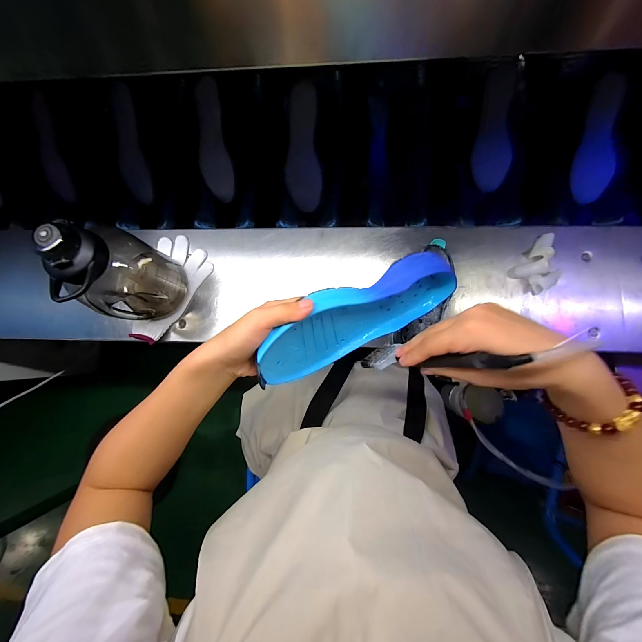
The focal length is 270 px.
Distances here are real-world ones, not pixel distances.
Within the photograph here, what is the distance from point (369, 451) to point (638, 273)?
0.632 metres

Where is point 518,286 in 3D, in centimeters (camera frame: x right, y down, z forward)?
(37.6, -6.7, 51.5)

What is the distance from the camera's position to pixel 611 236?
493mm

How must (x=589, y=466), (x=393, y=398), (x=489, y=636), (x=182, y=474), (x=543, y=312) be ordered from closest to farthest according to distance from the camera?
(x=489, y=636), (x=589, y=466), (x=393, y=398), (x=543, y=312), (x=182, y=474)

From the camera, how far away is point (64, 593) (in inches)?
6.89

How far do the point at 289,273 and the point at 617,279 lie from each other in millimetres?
620

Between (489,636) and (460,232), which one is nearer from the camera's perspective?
(489,636)

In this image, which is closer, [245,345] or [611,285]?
[245,345]

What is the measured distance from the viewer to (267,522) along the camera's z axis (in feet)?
0.710

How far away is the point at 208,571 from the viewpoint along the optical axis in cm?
19.3

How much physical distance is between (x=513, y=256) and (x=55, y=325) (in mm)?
950

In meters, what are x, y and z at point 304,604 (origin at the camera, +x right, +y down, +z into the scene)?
(-0.009, 0.157, 0.149)

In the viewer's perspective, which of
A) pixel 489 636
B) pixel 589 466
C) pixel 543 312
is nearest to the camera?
pixel 489 636

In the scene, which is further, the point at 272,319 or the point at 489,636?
the point at 272,319

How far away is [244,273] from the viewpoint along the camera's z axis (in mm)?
550

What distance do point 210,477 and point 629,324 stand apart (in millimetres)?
1463

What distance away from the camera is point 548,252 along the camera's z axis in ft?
1.596

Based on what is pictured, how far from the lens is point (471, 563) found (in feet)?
0.610

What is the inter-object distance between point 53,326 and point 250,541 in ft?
2.173

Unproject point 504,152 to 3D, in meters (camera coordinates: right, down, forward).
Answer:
(0.379, -0.349, 0.558)

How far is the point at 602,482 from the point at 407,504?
0.175m

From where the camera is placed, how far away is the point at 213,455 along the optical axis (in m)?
1.245

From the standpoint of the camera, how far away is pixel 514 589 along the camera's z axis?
0.574 feet
